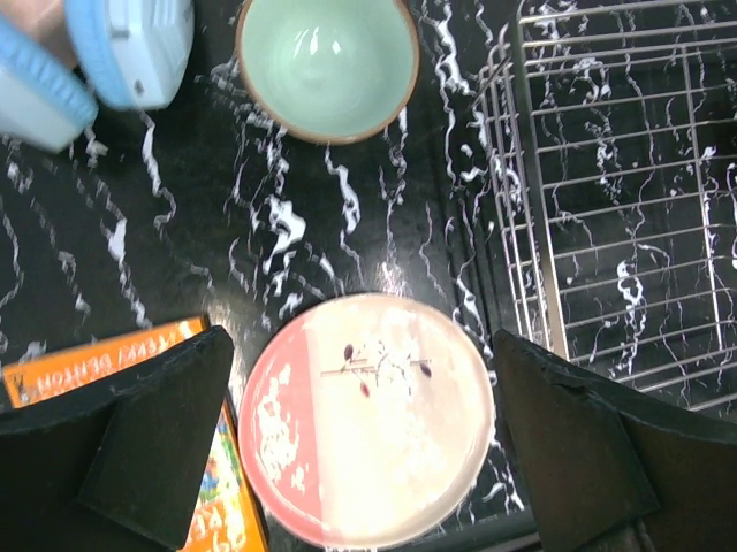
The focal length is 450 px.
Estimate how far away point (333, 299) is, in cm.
36.4
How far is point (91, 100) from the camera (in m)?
0.274
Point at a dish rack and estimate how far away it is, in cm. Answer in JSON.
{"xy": [607, 104], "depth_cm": 40.4}
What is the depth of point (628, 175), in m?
0.411
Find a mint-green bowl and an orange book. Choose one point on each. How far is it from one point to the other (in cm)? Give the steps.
Mint-green bowl: pixel (328, 66), depth ≈ 32.7 cm
Orange book: pixel (226, 526), depth ≈ 33.2 cm
Difference across the image ≈ 34.9 cm
Depth difference = 33.2 − 32.7 = 0.5 cm
Straight-line distance = √(difference across the image² + depth difference²) = √(34.9² + 0.5²) = 34.9 cm
